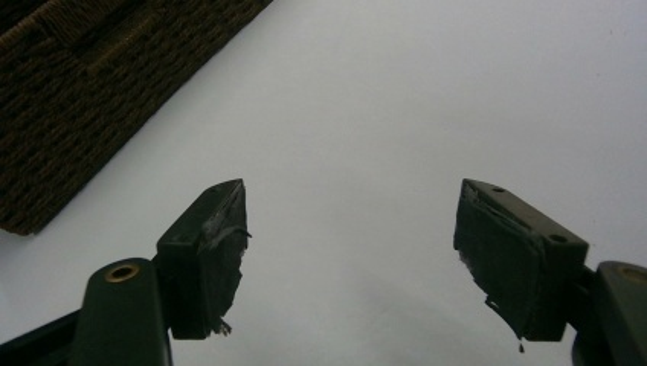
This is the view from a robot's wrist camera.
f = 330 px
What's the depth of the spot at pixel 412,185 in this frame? 20.5cm
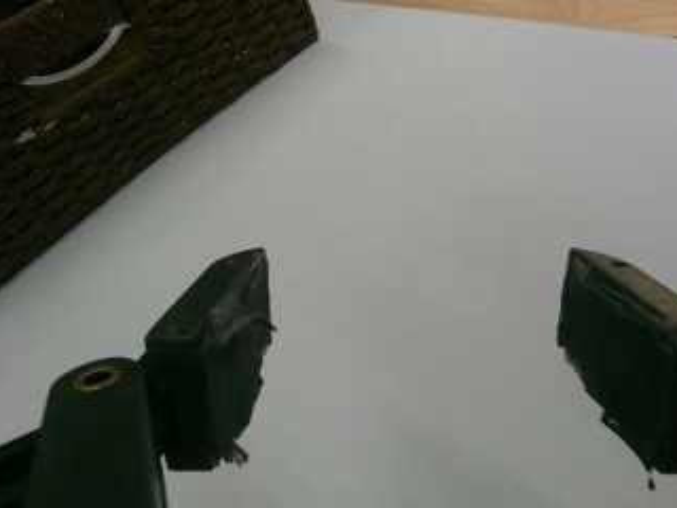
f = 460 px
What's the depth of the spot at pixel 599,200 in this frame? 22.8cm
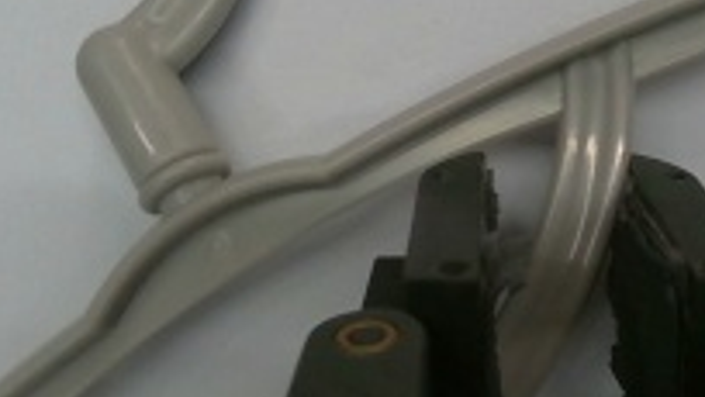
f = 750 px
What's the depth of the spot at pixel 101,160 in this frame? 12.8cm
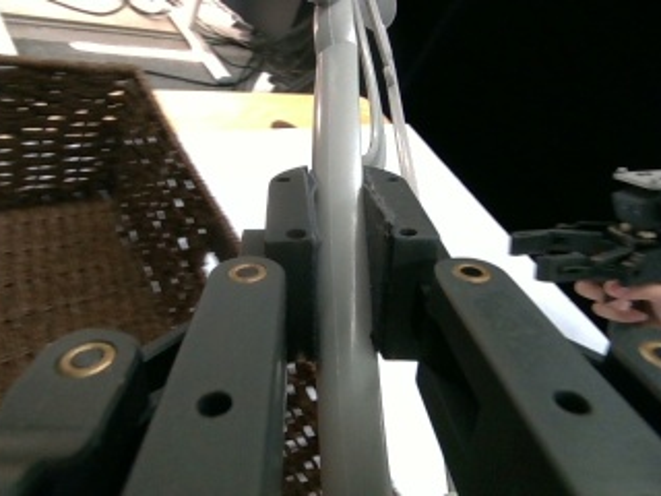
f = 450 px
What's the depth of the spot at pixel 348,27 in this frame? 15.3cm
